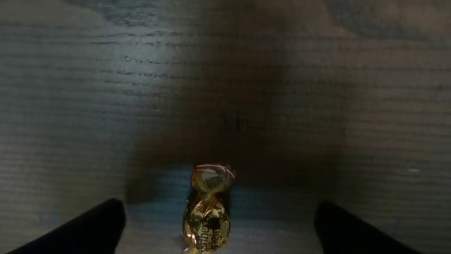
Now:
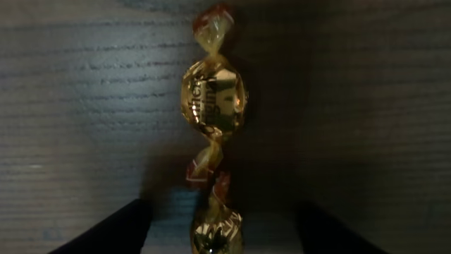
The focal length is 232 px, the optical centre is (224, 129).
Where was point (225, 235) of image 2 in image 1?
on the gripper
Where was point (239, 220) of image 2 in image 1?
on the gripper
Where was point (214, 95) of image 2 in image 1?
moved
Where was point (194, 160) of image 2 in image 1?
moved
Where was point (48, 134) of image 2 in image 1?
[449, 139]
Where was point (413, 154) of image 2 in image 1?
out of view
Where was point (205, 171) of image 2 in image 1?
moved
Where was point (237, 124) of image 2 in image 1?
moved
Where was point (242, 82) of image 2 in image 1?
moved
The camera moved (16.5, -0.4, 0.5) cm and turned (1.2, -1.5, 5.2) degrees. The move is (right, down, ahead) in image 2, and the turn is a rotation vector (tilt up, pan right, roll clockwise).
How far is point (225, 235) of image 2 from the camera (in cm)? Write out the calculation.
Same point in image 1: it moves with the camera, so can't triangulate
Depth by eye ≈ 7.0 cm
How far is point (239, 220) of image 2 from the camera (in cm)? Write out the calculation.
Same point in image 1: it moves with the camera, so can't triangulate
Depth by eye ≈ 8.2 cm
